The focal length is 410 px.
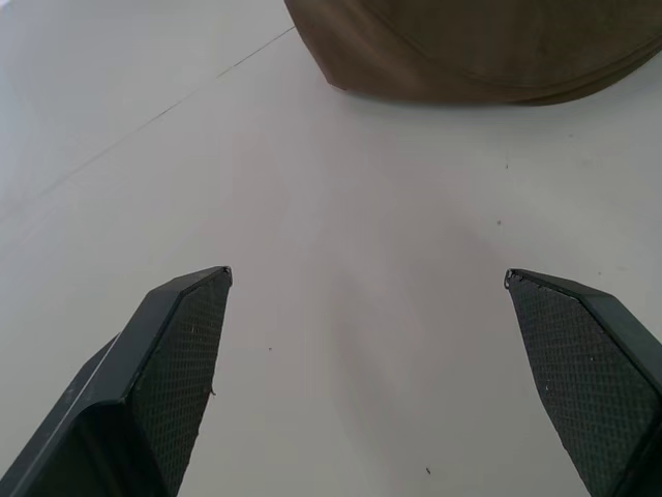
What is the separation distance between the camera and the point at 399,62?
206 mm

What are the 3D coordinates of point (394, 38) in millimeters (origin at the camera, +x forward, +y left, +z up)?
(197, -31, 103)

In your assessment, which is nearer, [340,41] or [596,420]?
[596,420]

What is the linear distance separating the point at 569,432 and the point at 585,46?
0.591 feet

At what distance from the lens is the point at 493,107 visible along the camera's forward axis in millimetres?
205

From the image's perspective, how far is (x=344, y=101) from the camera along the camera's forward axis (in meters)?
0.242

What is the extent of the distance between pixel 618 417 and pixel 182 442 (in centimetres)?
7.2

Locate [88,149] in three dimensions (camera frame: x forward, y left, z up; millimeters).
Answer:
(326, 196, 82)

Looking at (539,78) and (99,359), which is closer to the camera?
(99,359)

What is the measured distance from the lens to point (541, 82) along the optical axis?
0.633 feet

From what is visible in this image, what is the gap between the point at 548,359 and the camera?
84 mm

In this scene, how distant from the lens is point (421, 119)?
0.711 feet

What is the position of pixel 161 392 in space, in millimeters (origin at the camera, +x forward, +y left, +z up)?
(64, 27, -23)

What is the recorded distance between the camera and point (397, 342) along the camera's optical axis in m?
0.164

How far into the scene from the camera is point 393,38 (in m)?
0.197

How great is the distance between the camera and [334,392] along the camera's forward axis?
0.164 meters

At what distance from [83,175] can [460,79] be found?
28.3 centimetres

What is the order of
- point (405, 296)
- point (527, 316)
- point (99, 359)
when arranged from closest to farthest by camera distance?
point (99, 359) < point (527, 316) < point (405, 296)

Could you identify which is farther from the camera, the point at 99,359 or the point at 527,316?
the point at 527,316

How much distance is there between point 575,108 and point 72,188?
0.339 meters

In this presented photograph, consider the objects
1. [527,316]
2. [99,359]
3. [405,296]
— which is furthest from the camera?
[405,296]

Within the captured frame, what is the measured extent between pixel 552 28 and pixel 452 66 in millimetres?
45

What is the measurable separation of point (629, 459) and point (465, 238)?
12.1 cm
